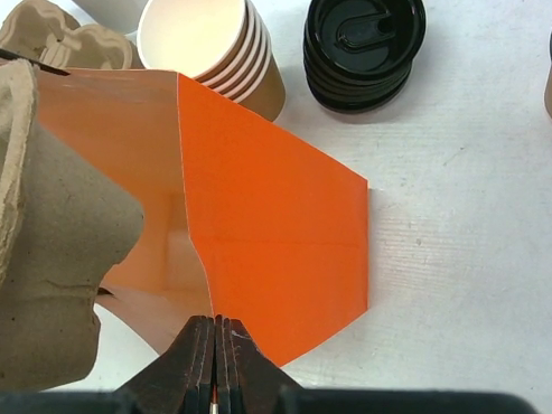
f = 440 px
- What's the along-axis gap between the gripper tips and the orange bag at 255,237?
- 0.04 metres
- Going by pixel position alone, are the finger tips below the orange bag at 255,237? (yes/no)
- yes
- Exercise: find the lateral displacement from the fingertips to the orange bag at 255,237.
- right 0.02 metres
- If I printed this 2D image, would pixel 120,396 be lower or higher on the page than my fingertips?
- lower
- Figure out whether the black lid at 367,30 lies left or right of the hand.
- right
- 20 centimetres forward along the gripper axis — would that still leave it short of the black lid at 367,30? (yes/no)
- yes
